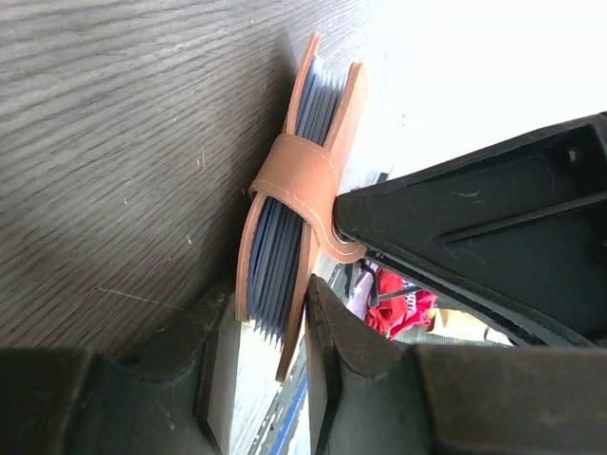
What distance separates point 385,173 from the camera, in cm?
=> Point 385,173 sits about 60.8 centimetres away.
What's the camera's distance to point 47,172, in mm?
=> It's 65 millimetres away.
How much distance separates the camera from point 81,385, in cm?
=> About 3.4 centimetres from the camera.
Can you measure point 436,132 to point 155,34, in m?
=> Looks like 0.710 metres.
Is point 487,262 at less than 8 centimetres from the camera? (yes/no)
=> no
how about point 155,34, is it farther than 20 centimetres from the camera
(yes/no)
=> no
